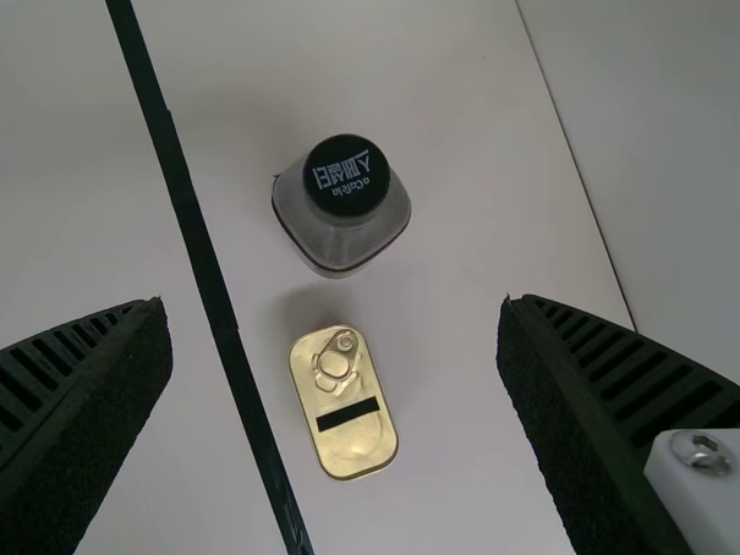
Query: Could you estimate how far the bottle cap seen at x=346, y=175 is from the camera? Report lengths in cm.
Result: approximately 21.3 cm
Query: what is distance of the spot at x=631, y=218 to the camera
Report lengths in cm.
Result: approximately 36.3 cm
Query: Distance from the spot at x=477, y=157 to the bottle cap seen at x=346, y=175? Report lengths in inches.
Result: approximately 8.4 in
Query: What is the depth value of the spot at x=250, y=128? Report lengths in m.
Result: approximately 0.377 m
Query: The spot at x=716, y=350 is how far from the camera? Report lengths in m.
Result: approximately 0.326 m
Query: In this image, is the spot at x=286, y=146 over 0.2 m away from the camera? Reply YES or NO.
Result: YES
